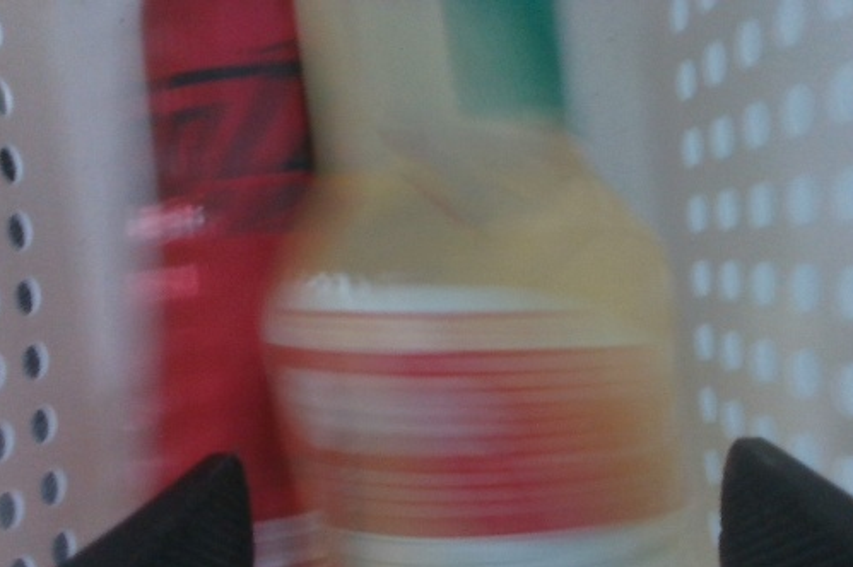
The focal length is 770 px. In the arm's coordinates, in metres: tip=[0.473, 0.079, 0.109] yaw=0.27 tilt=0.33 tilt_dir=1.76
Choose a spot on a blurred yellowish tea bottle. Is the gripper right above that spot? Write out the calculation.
Blurred yellowish tea bottle: pixel (476, 393)
Going straight down, the gripper lands at: (477, 430)
Gap right in the picture ≈ 0.000 m
Gap up in the picture ≈ 0.007 m
Picture right, in the arm's axes = (cos(yaw), sin(yaw)) = (cos(0.27), sin(0.27)) = (0.964, 0.267)
Picture up, in the arm's axes = (-sin(yaw), cos(yaw)) = (-0.267, 0.964)
Move = gap right · picture right + gap up · picture up = 0.000 · (0.964, 0.267) + 0.007 · (-0.267, 0.964) = (-0.002, 0.007) m
Target = tip + move = (0.473, 0.079) + (-0.002, 0.007) = (0.471, 0.086) m
Distance to move = √((-0.002)² + 0.007²) = 0.007 m
Lined up (within 0.02 m)? 0.007 < 0.02, so yes
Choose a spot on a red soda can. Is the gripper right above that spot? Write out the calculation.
Red soda can: pixel (212, 239)
Going straight down, the gripper lands at: (477, 430)
Gap right in the picture ≈ -0.053 m
Gap up in the picture ≈ 0.043 m
Picture right, in the arm's axes = (cos(yaw), sin(yaw)) = (cos(0.27), sin(0.27)) = (0.964, 0.267)
Picture up, in the arm's axes = (-sin(yaw), cos(yaw)) = (-0.267, 0.964)
Move = gap right · picture right + gap up · picture up = -0.053 · (0.964, 0.267) + 0.043 · (-0.267, 0.964) = (-0.063, 0.027) m
Target = tip + move = (0.473, 0.079) + (-0.063, 0.027) = (0.410, 0.106) m
Distance to move = √((-0.063)² + 0.027²) = 0.069 m
Lined up (within 0.02 m)? 0.069 ≥ 0.02, so no
